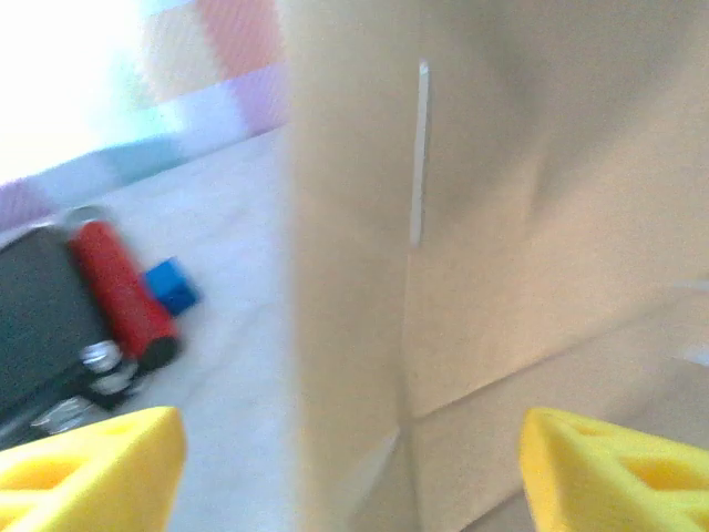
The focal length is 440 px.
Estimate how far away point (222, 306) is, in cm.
40.3
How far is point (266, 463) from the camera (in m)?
0.307
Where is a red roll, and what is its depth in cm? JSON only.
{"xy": [144, 329], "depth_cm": 35.2}
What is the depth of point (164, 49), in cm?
46.6
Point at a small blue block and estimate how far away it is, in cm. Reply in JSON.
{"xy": [168, 285], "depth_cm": 38.8}
